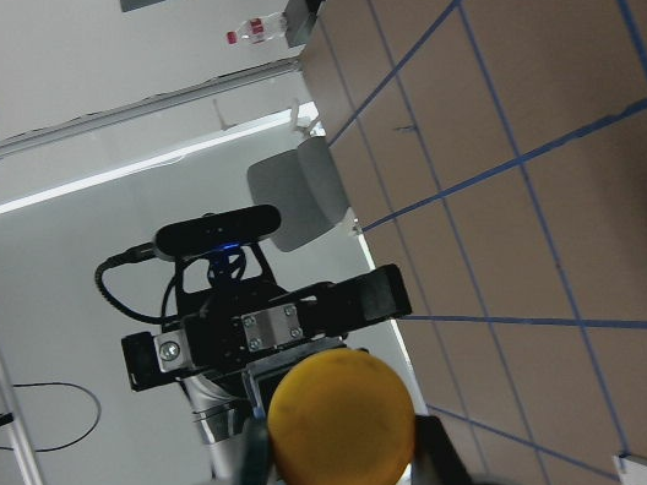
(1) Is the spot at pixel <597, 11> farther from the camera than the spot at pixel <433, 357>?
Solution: No.
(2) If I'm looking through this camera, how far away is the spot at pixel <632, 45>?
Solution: Approx. 0.573 m.
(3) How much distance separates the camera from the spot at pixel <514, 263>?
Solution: Approx. 0.895 m.
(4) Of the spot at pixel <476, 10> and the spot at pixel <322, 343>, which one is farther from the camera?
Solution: The spot at pixel <476, 10>.
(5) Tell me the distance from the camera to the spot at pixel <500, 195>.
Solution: Approx. 0.867 m.
